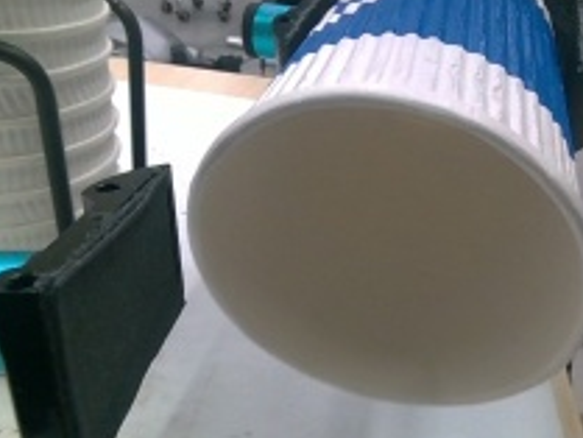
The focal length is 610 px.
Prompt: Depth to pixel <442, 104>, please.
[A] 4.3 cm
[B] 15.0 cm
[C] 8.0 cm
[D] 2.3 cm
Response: C

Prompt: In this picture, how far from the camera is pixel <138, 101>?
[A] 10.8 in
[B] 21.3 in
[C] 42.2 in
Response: A

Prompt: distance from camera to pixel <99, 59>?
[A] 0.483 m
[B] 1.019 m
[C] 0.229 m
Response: C

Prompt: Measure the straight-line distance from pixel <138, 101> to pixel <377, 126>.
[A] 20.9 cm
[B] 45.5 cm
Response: A

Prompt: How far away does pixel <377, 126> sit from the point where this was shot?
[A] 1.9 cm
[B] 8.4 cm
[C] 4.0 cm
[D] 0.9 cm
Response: B

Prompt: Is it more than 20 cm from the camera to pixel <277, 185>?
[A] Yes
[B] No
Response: B

